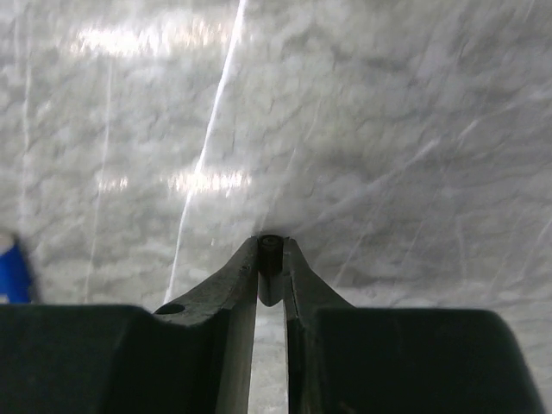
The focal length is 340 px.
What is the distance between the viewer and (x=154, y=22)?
0.121 metres

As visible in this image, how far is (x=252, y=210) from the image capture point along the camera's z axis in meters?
0.146

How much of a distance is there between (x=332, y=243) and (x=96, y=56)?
120mm

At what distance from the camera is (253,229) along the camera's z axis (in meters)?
0.150

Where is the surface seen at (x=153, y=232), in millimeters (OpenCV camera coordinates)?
(-59, 12, 155)

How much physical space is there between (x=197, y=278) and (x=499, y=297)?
0.140 m

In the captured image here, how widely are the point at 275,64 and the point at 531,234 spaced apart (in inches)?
4.89

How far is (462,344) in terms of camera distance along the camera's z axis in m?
0.031

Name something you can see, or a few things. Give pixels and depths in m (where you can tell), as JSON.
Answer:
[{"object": "small dark tube-shaped pen cap", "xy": [270, 257]}, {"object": "table", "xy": [388, 129], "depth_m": 0.128}]

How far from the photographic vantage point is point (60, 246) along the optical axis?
163mm

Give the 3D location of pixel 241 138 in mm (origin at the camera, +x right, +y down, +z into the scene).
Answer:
(-16, -27, 134)

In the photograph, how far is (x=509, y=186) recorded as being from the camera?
132mm

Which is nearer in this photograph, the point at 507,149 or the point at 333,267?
the point at 507,149

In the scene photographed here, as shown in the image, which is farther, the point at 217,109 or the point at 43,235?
the point at 43,235

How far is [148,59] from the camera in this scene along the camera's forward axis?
0.126 metres

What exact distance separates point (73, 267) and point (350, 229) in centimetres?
13.7

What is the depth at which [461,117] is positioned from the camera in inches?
4.87

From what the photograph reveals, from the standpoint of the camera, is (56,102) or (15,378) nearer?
(15,378)
